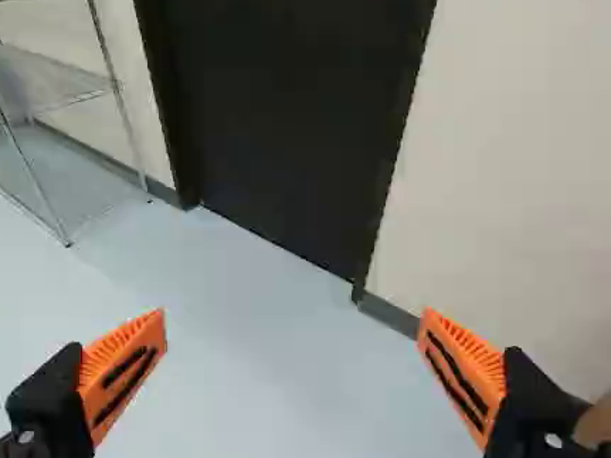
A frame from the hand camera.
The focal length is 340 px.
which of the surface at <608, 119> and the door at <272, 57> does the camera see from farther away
the door at <272, 57>
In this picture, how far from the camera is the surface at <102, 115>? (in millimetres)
1499 millimetres
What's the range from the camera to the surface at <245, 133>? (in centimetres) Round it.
116 centimetres
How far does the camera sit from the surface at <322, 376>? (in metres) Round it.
0.95 metres
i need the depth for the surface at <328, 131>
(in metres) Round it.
0.98 metres
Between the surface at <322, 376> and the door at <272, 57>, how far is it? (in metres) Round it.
0.91 metres
